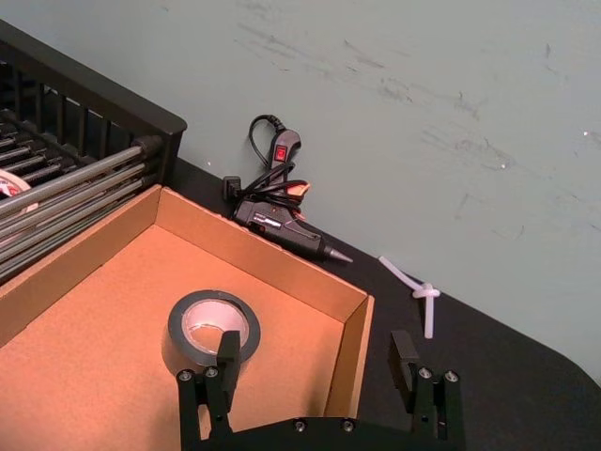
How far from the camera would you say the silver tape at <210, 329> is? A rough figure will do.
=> Approx. 26 cm.
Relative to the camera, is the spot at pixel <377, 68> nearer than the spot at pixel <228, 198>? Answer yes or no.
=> Yes.
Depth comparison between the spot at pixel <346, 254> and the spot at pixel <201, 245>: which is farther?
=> The spot at pixel <346, 254>.
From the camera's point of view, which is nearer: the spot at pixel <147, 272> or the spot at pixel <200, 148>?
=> The spot at pixel <147, 272>.
